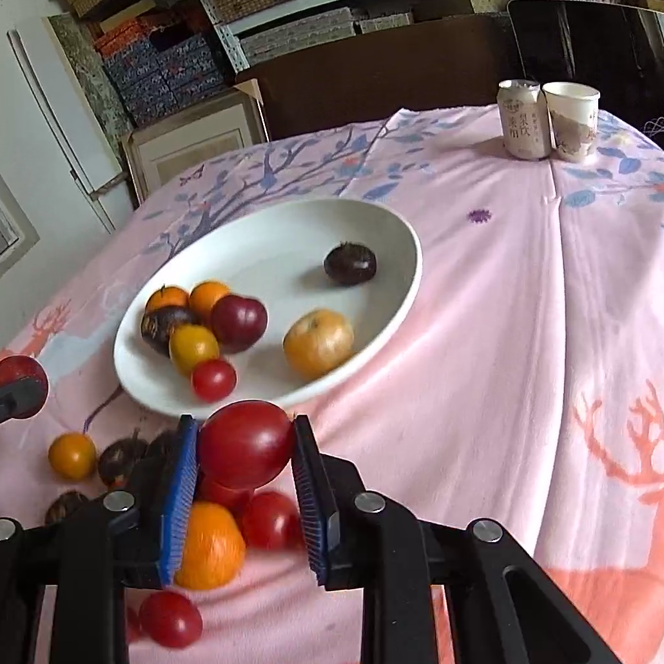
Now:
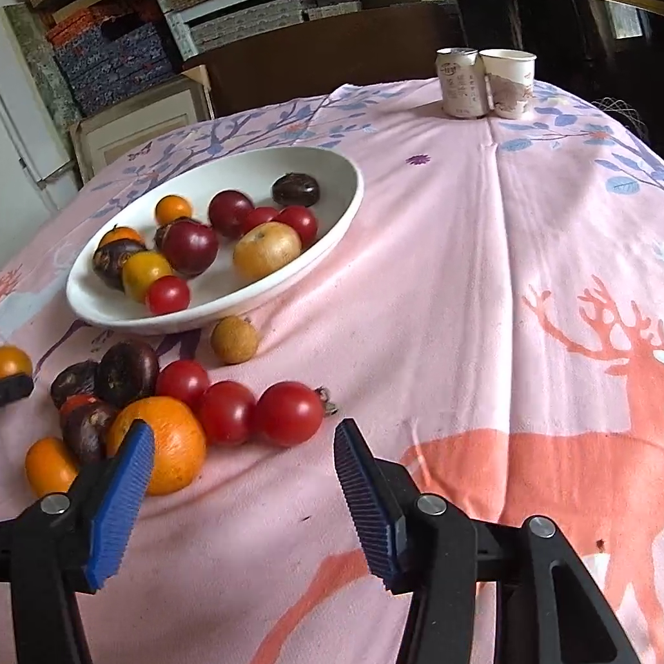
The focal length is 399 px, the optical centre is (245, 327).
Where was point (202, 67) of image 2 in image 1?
[254, 80]
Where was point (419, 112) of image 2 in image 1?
[480, 150]
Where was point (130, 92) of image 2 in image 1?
[182, 104]
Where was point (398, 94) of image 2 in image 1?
[457, 124]
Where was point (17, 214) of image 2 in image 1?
[68, 226]
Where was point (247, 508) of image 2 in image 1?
[279, 611]
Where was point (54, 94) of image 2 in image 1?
[104, 104]
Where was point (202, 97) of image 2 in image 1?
[255, 112]
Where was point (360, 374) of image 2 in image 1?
[402, 487]
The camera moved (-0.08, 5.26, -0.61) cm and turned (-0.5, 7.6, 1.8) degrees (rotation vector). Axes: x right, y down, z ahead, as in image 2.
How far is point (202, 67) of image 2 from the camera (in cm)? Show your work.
In image 1: (254, 80)
Lens distortion: too large to triangulate
Depth by eye ≈ 114.0 cm
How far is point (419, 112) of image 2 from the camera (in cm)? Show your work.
In image 1: (480, 150)
Lens distortion: too large to triangulate
Depth by eye ≈ 44.5 cm
